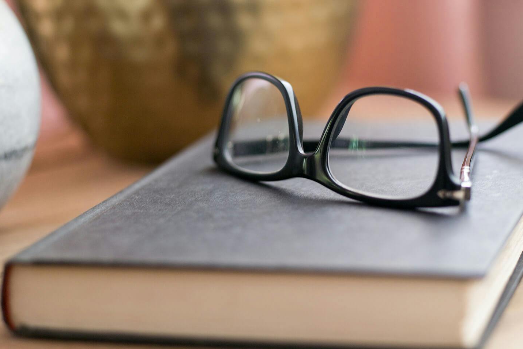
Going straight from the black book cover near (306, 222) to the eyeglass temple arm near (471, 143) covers 121 mm.
